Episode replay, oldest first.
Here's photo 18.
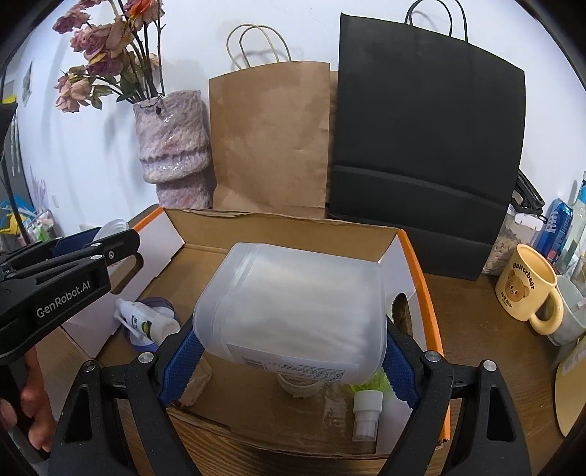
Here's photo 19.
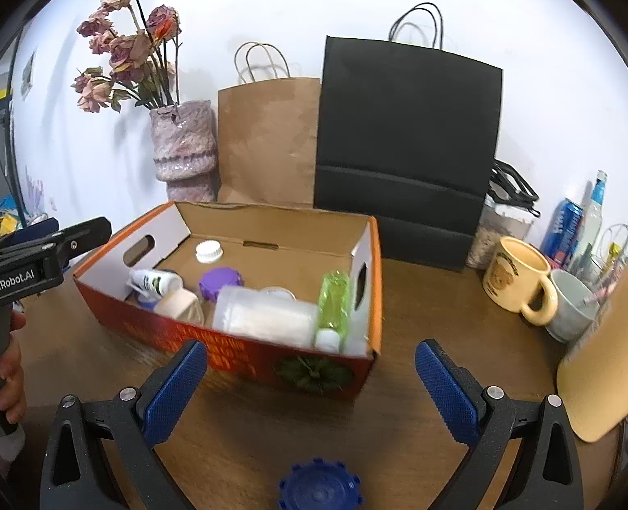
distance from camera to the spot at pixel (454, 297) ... 298 millimetres
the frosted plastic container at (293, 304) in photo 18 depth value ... 91 millimetres
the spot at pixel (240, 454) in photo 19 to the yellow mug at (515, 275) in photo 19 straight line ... 364 millimetres
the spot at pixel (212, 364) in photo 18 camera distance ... 178 millimetres
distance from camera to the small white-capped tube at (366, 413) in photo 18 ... 121 millimetres
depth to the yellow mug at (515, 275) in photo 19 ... 253 millimetres
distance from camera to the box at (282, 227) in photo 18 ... 268 millimetres
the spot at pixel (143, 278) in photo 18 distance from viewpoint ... 241 millimetres
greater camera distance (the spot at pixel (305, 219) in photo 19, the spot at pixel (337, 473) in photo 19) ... the spot at pixel (305, 219) in photo 19
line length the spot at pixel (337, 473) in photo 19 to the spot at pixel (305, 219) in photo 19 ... 301 millimetres
